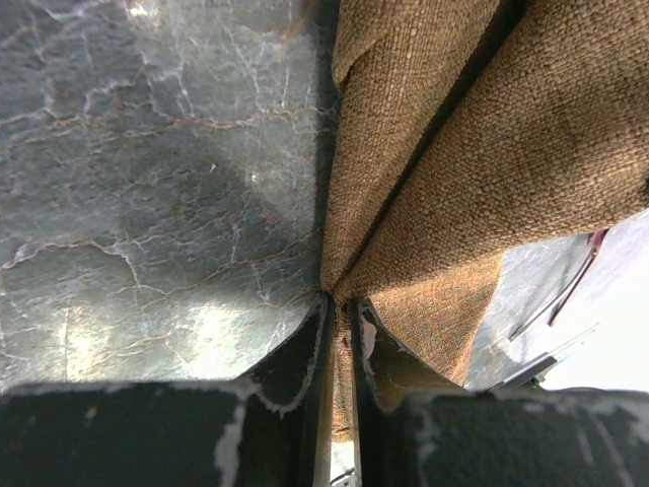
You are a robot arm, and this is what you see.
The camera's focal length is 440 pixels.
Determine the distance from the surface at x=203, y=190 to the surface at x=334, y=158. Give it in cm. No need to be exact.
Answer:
3
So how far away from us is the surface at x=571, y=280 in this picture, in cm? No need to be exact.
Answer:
37
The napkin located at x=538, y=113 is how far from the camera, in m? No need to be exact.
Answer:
0.09
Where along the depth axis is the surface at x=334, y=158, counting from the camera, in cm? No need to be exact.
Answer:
11
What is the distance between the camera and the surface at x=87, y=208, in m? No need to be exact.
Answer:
0.08
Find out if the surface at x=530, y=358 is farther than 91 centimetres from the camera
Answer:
No.
